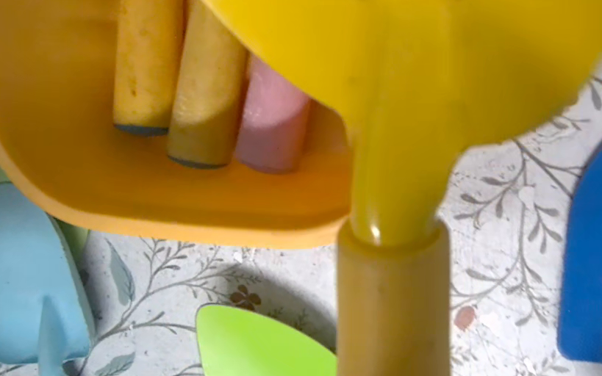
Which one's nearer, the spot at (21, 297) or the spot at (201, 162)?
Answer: The spot at (201, 162), by the look of it.
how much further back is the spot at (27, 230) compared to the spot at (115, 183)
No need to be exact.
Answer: The spot at (27, 230) is farther by 3 in.
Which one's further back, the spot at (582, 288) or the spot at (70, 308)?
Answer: I'd go with the spot at (70, 308).
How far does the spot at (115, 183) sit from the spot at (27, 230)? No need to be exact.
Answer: Around 4 in.
